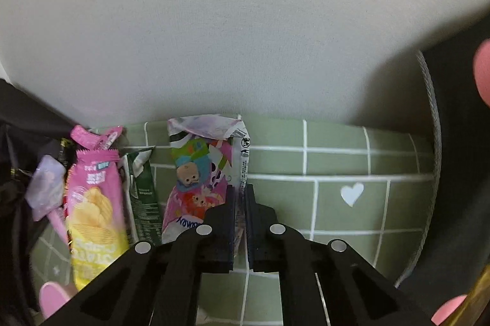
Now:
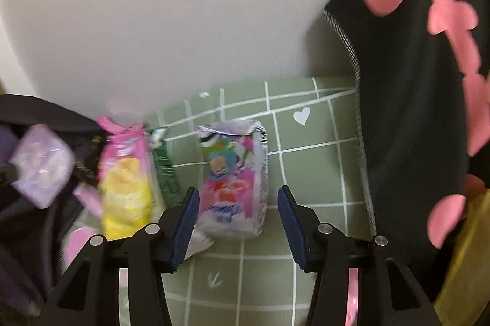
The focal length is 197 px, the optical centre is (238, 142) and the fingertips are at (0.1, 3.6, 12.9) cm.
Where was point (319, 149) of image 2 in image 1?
[360, 237]
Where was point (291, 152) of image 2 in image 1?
[325, 235]
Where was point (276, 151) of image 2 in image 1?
[308, 231]
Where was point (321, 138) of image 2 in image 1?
[367, 225]
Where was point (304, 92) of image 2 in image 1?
[353, 150]
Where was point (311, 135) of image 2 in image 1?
[357, 221]
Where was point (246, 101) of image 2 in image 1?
[275, 147]
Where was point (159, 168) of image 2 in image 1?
[138, 209]
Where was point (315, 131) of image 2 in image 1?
[363, 216]
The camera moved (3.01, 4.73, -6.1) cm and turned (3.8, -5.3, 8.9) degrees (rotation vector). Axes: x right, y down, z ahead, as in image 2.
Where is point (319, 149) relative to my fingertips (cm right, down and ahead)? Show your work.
Match in image 1: (360, 237)
Lens distortion: too large to triangulate
Depth by eye ≈ 14.6 cm
Right of the camera ≈ 6.4 cm
Down from the camera ≈ 0.6 cm
Offset = (right, down, depth) − fingertips = (6.4, 0.6, 14.6) − (0.1, 3.6, 12.9) = (6.3, -3.0, 1.7) cm
Between the fingers? no
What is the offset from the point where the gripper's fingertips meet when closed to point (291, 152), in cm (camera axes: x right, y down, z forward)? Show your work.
Match in image 1: (325, 235)
Lens distortion: too large to triangulate
Depth by eye ≈ 15.8 cm
Right of the camera = (x − centre x) × depth / focal length = (291 − 238) × 15.8 / 197 = 4.3 cm
Down from the camera = (y − centre y) × depth / focal length = (152 − 142) × 15.8 / 197 = 0.8 cm
Offset = (right, down, depth) − fingertips = (4.3, 0.8, 15.8) − (0.1, 3.6, 12.9) = (4.2, -2.8, 2.9) cm
Between the fingers? no
